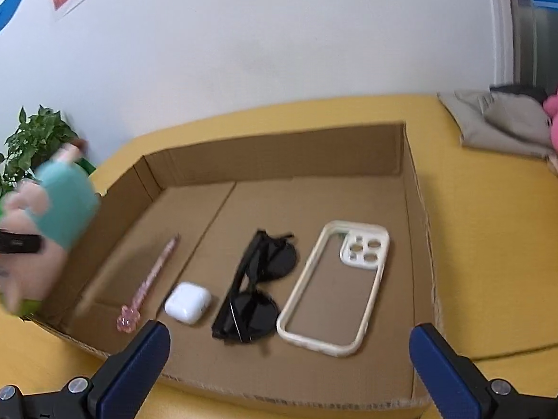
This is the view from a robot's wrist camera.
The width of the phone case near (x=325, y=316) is 7.5 cm.
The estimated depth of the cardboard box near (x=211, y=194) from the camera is 45.0 cm.
